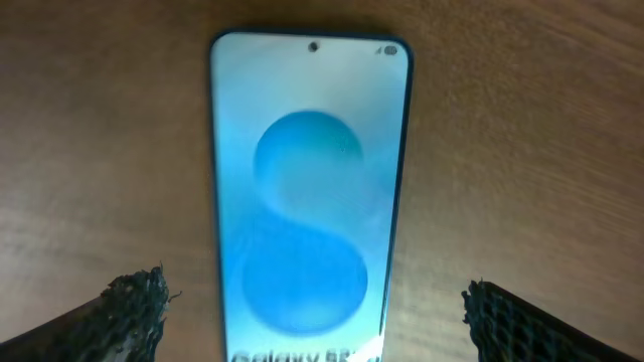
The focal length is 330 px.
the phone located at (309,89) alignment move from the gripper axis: 0.2 in left, then 1.9 in up
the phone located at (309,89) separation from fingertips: 3.0 in
